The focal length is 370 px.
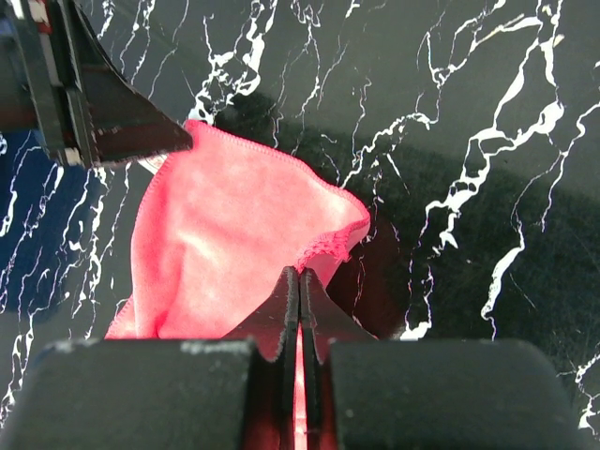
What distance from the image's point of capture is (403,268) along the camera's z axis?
24.7cm

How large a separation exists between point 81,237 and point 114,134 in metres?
0.155

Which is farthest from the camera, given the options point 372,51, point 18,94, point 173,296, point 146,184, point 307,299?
point 146,184

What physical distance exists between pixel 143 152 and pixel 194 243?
0.079 metres

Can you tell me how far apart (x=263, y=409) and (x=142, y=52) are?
0.381 metres

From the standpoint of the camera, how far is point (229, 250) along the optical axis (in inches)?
11.23

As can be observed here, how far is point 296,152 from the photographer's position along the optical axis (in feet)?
0.922

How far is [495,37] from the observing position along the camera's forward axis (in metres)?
0.238

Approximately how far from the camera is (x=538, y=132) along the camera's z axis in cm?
22.5

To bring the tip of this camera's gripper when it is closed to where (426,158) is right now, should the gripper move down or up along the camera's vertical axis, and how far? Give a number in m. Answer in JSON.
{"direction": "up", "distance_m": 0.067}

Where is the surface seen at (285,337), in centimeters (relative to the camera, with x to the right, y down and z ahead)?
(-0.4, 2.4, 8.0)

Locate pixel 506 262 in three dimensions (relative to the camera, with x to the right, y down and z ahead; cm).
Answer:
(12.6, 2.0, 22.6)

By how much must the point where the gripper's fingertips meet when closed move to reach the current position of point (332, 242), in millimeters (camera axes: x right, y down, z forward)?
(15, -13, 27)

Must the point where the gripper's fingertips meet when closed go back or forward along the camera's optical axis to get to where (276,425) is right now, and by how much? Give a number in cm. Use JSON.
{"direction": "back", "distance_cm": 8.9}

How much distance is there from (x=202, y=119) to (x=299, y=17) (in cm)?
11.5

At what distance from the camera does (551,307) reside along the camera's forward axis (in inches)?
8.50

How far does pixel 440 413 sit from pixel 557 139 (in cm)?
25.0

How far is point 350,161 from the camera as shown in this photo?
0.266 m

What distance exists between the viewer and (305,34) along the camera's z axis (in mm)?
287

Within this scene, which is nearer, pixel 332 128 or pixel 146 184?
pixel 332 128

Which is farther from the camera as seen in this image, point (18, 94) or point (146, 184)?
point (146, 184)

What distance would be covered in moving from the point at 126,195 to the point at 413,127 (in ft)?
0.846

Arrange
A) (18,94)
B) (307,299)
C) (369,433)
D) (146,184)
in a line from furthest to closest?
(146,184) → (18,94) → (307,299) → (369,433)

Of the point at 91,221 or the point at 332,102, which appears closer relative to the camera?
the point at 332,102

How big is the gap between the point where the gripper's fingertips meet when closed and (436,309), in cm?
12.9

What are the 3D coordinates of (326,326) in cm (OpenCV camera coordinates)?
(0.5, 2.3, 8.6)

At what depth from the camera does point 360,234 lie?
0.234 m
